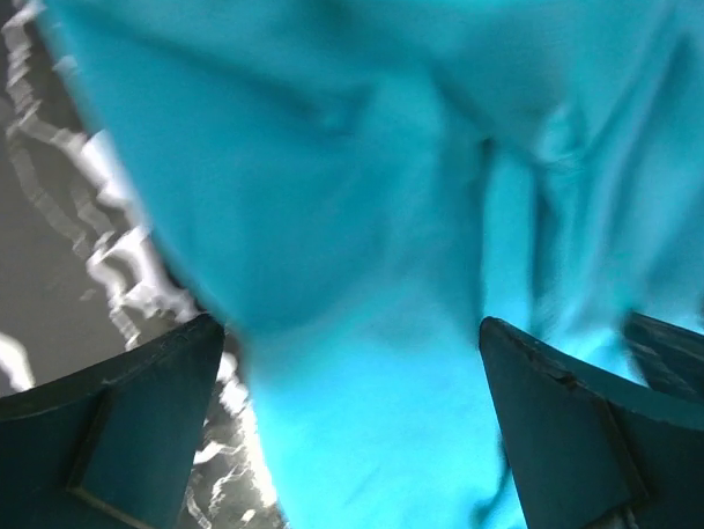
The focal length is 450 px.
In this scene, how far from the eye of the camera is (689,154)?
0.136 m

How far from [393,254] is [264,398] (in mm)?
76

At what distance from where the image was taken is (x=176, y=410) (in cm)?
11.1

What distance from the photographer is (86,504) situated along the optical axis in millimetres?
75

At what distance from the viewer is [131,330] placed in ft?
0.488

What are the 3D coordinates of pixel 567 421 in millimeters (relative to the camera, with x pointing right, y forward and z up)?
(42, 87, -31)

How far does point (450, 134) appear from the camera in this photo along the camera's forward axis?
122mm

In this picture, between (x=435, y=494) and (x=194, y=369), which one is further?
(x=435, y=494)

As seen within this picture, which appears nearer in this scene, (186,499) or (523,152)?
(523,152)

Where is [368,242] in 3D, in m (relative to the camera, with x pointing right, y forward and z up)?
(0.005, 0.135, 0.007)

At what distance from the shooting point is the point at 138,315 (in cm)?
14.6

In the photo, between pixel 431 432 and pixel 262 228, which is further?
pixel 431 432

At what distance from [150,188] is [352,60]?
0.210 ft

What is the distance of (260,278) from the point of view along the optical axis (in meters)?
0.139

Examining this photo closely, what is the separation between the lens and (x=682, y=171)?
13.9cm

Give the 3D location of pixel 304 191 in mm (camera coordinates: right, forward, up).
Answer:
(-13, 126, 20)

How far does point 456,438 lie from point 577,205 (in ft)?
0.336

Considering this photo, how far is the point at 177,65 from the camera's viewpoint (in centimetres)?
10.8

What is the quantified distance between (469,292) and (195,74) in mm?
102

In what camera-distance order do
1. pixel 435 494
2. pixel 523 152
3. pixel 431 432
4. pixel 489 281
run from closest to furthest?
pixel 523 152 → pixel 489 281 → pixel 431 432 → pixel 435 494

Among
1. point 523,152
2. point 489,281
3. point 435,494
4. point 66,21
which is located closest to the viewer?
point 66,21

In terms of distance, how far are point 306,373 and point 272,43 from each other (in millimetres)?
105
